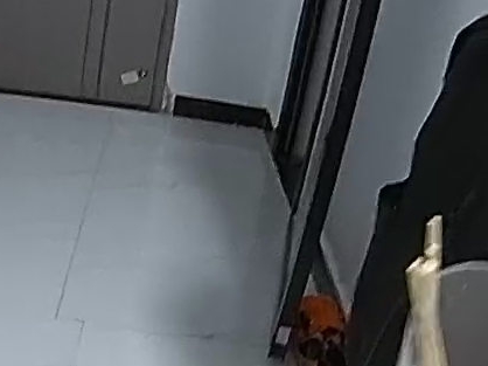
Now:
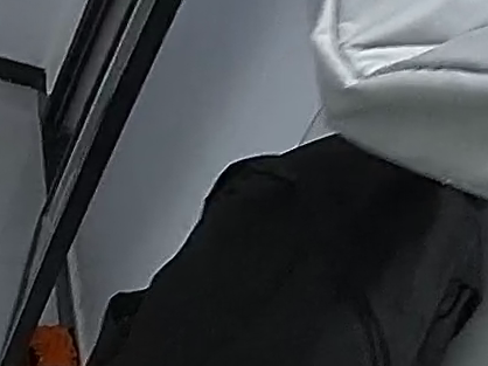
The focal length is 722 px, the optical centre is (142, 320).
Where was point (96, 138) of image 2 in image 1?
[339, 96]
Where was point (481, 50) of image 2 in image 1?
out of view
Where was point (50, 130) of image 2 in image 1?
[283, 159]
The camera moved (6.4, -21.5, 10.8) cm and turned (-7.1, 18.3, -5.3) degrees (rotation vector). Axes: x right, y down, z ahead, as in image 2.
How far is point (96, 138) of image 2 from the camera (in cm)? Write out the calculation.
Match in image 1: (339, 96)
Lens distortion: too large to triangulate
Depth ≈ 91.1 cm
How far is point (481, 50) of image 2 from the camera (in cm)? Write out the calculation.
Match in image 1: out of view, so can't triangulate
Depth ≈ 27.2 cm
